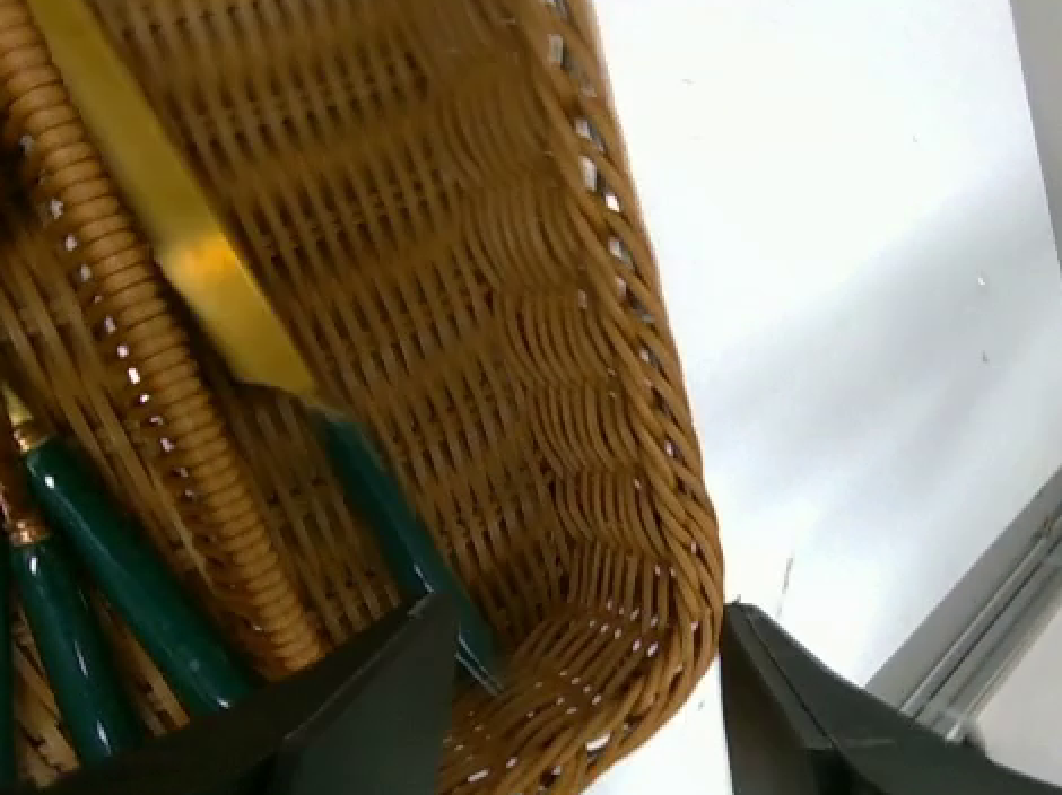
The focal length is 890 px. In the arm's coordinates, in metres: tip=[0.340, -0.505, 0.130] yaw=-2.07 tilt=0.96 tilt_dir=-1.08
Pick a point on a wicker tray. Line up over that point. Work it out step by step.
Wicker tray: pixel (401, 138)
Where the gripper would land: (361, 548)
Offset right in the picture ≈ 0.012 m
Offset up in the picture ≈ 0.101 m
Picture right, in the arm's axes = (cos(yaw), sin(yaw)) = (cos(-2.07), sin(-2.07)) = (-0.479, -0.878)
Picture up, in the arm's axes = (-sin(yaw), cos(yaw)) = (0.878, -0.479)
Move = offset right × picture right + offset up × picture up = 0.012 × (-0.479, -0.878) + 0.101 × (0.878, -0.479) = (0.083, -0.059) m
Target = tip + move = (0.340, -0.505) + (0.083, -0.059) = (0.423, -0.564) m
Length of the move = √(0.083² + (-0.059)²) = 0.102 m
Already lined up (within 0.02 m)? 0.102 ≥ 0.02, so no
